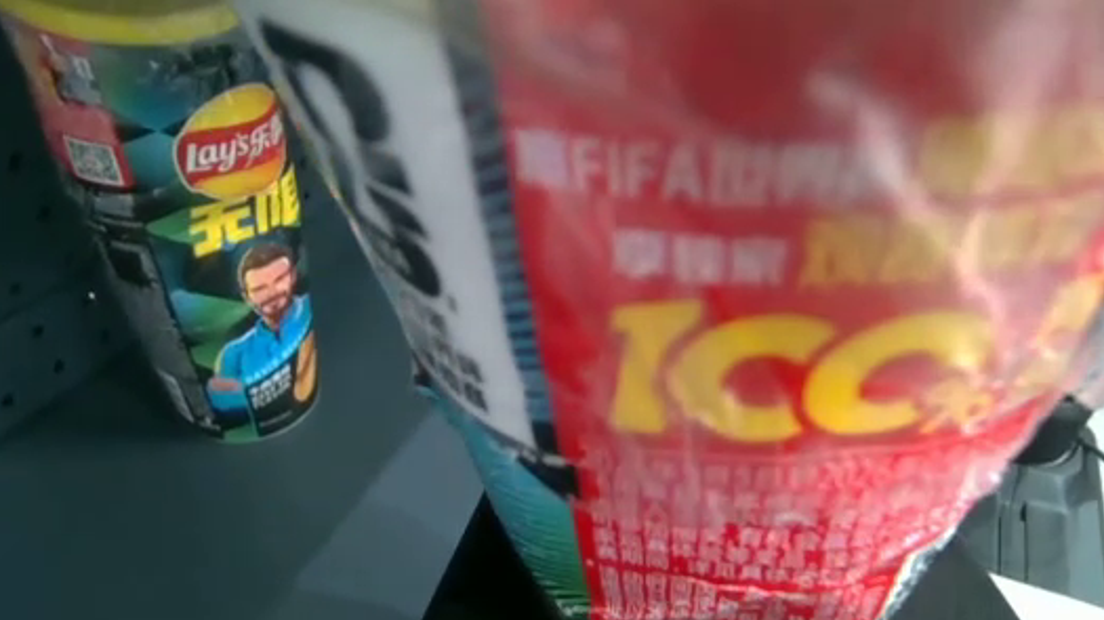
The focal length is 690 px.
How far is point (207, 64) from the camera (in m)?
0.223
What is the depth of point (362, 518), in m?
0.331
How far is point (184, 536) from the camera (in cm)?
30.4
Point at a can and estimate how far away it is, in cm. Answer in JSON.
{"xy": [158, 108], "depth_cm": 22.4}
